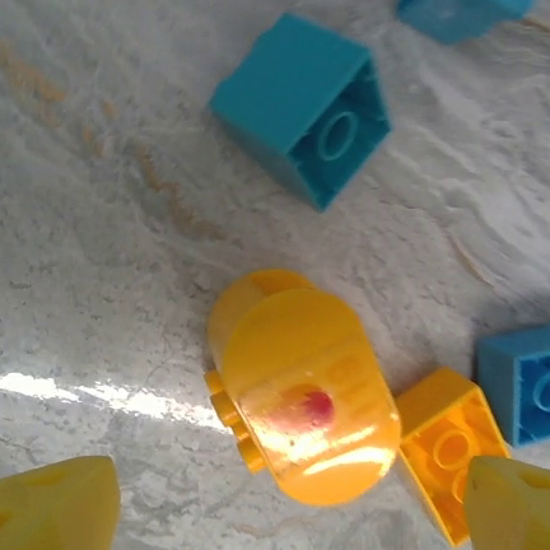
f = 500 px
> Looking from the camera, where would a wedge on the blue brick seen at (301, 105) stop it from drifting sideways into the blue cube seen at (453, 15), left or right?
right
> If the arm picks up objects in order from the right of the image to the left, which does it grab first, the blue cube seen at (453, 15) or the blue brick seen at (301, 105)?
the blue cube
